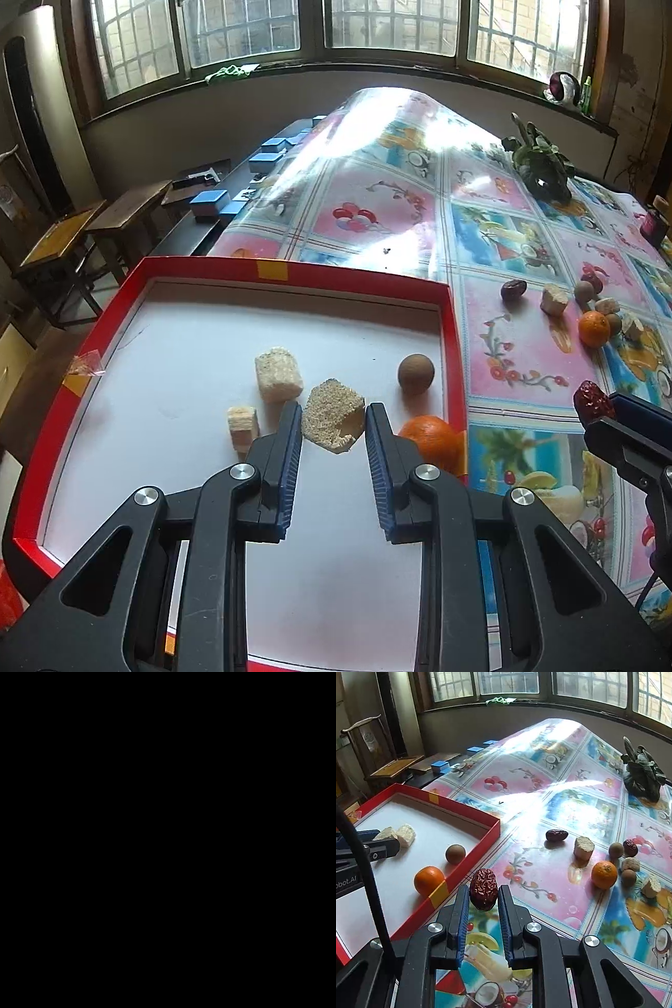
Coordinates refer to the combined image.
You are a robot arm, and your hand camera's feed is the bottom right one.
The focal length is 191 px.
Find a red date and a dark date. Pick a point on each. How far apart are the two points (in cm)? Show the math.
Red date: pixel (483, 892), depth ≈ 12.2 cm
Dark date: pixel (556, 836), depth ≈ 24.6 cm
Offset across the image ≈ 11.1 cm
Depth offset = 24.6 − 12.2 = 12.4 cm
Straight-line distance = √(offset across the image² + depth offset²) = √(11.1² + 12.4²) = 16.6 cm
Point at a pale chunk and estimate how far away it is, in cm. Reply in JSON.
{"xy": [583, 847], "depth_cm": 21.7}
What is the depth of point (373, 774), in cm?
141.2
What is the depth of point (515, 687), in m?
1.191
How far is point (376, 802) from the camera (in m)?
0.347
